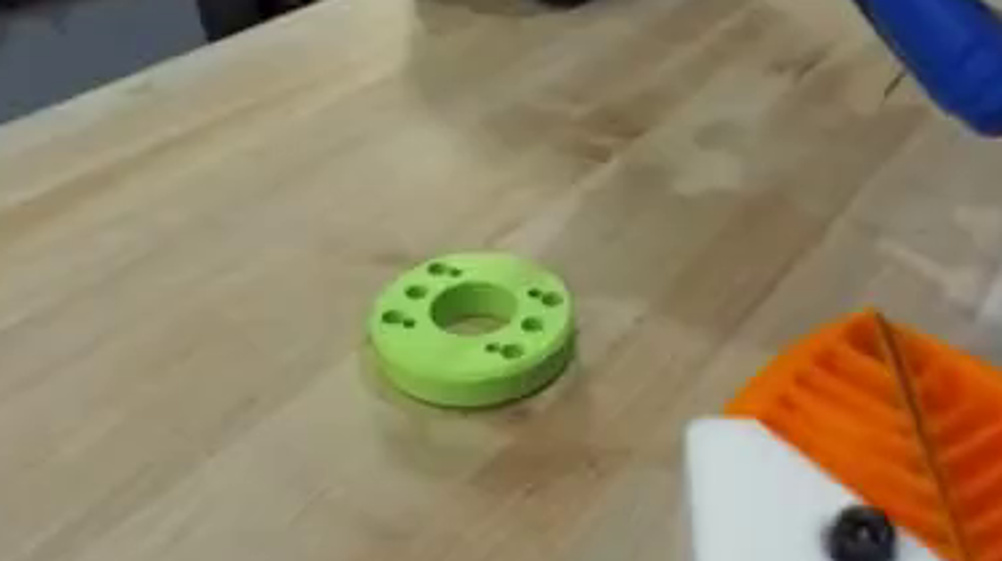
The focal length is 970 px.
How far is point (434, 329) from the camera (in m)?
0.418
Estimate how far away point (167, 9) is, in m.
1.541
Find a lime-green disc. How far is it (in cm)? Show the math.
Position in the image: (474, 327)
Edge pixels: (367, 331), (573, 331)
Apparent span = 573 - 367 = 206 px
True span ~ 8.8 cm
Distance from the camera = focal length * true span / apparent span = 970 * 8.8 / 206 = 41.4 cm
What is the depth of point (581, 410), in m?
0.413
